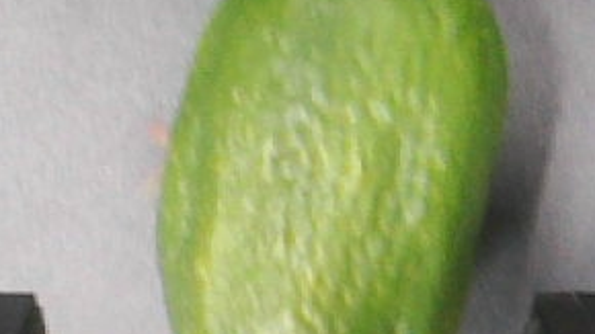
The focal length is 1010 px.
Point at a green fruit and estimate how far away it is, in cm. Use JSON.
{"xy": [341, 121], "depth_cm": 13.7}
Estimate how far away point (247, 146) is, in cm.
13.9
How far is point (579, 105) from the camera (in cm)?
17.8
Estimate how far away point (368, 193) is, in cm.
13.7
